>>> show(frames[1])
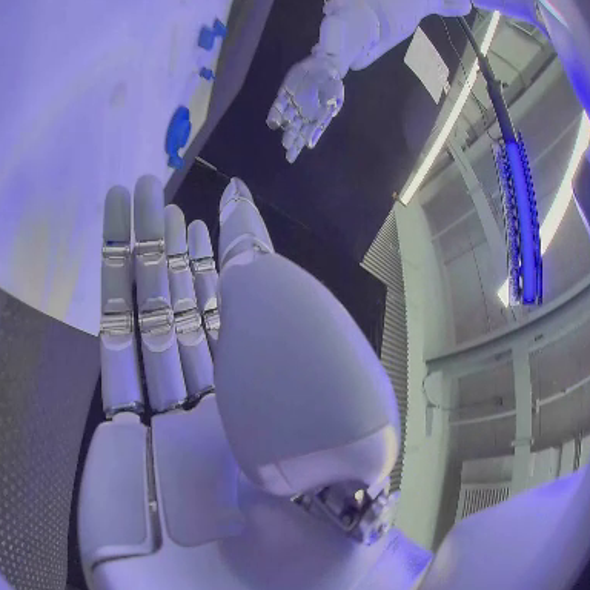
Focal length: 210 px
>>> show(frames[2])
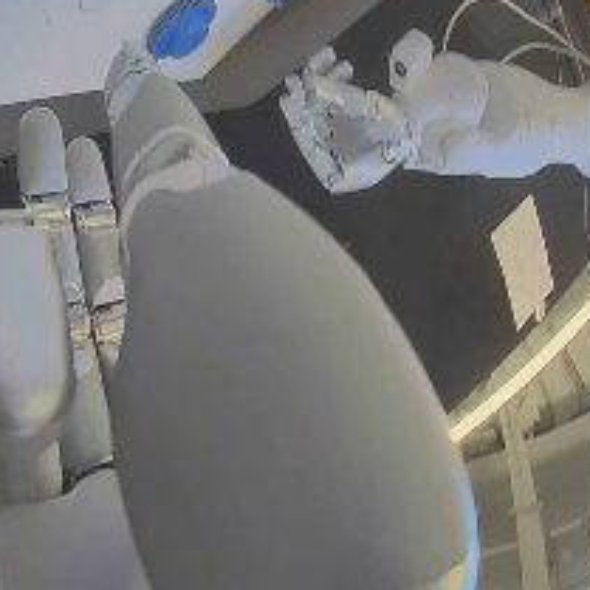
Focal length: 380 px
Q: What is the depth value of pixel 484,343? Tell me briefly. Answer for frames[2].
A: The distance from the camera to pixel 484,343 is 122 cm.
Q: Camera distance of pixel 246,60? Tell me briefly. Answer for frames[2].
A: Measured from the camera, pixel 246,60 is 50 cm away.
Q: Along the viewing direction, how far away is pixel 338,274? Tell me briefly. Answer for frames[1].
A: Seen from the camera, pixel 338,274 lies at a depth of 124 cm.
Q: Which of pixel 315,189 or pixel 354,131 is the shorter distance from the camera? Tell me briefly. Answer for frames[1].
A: Between pixel 315,189 and pixel 354,131, the one closer to the camera is pixel 354,131.
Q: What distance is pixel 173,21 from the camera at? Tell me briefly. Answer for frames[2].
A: The camera is separated from pixel 173,21 by 24 cm.
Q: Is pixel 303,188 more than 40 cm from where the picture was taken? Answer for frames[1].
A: Yes.
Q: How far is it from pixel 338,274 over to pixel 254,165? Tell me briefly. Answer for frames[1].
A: The actual distance between pixel 338,274 and pixel 254,165 is close to 69 cm.
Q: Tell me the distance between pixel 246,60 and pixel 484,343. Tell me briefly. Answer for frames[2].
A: Pixel 246,60 and pixel 484,343 are 107 cm apart.
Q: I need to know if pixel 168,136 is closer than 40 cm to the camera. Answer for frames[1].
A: Yes.
